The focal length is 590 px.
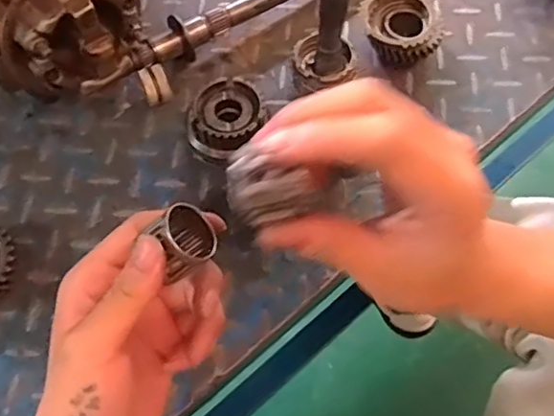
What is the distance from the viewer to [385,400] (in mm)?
1060

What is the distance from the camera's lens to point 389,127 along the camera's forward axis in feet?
0.71

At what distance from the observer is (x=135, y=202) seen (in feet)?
1.53

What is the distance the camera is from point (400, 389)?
1.06 m

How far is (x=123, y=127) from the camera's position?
498 mm

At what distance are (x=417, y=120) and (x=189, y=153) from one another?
285mm

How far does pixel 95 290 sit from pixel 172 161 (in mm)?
212

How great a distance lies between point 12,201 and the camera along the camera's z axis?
18.44 inches

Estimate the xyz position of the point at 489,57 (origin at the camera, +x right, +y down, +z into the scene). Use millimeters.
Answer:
(189, -137, 537)

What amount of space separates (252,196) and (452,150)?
0.08 m

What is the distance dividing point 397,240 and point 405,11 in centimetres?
34.0

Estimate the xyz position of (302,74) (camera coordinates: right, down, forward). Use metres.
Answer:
(0.019, -0.106, 0.463)

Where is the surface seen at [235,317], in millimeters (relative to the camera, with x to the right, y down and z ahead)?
(-32, 79, 433)

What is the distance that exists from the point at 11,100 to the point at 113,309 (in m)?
0.33

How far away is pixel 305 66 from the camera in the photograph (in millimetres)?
471

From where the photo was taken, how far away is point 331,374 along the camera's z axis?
1.08 meters

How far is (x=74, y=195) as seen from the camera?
467 millimetres

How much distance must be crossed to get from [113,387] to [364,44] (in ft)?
1.29
